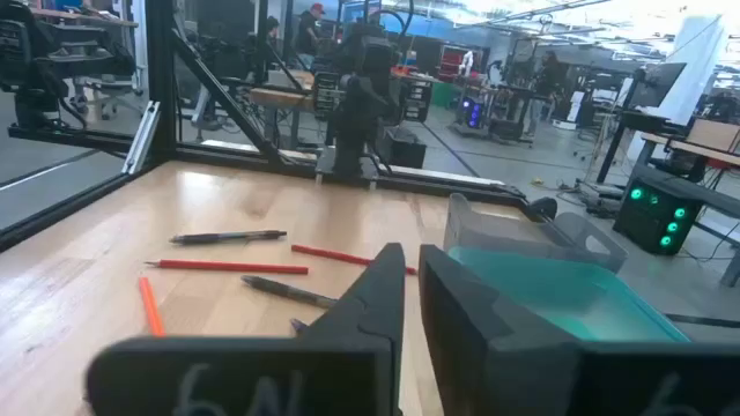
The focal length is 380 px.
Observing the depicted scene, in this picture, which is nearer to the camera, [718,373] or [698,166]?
[718,373]

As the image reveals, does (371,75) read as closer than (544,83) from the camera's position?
Yes

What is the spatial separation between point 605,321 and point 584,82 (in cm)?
509.8

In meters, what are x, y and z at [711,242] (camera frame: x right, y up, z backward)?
(2.986, -0.317, -3.240)

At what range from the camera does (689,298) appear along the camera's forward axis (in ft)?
7.69

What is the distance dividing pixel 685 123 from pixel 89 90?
5.84m

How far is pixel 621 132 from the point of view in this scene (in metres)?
3.71

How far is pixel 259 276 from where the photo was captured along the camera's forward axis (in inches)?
16.05

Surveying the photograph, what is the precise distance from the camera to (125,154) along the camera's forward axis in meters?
0.71

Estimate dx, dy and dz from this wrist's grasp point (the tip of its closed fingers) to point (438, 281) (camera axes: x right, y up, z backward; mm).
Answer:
(5, 2, 26)

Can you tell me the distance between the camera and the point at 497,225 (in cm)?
54.9

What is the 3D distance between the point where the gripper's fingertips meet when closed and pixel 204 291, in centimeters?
33.1

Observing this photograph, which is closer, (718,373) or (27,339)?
(718,373)

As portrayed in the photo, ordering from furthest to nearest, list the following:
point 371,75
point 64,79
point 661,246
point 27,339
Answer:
1. point 661,246
2. point 64,79
3. point 371,75
4. point 27,339

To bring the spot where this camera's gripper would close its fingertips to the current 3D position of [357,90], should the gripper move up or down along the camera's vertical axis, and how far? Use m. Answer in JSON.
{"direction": "up", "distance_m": 0.190}

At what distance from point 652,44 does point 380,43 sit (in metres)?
5.17

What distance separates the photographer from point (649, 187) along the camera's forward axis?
311.5 cm

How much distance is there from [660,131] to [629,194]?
746mm

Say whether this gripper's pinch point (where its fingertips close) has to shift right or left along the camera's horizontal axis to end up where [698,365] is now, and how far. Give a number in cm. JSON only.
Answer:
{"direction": "right", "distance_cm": 2.0}

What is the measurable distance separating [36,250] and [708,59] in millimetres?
4849

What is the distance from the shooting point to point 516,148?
188.12 inches

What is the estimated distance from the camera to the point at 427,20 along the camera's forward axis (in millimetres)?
4490

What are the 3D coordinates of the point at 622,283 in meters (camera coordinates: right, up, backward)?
(0.274, -0.084, -0.403)

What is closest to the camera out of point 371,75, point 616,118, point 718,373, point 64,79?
point 718,373

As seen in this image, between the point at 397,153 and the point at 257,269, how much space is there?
2351 mm

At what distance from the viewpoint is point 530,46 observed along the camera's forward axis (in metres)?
4.60

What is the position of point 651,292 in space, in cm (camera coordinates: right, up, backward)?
(178.4, -55.1, -234.9)
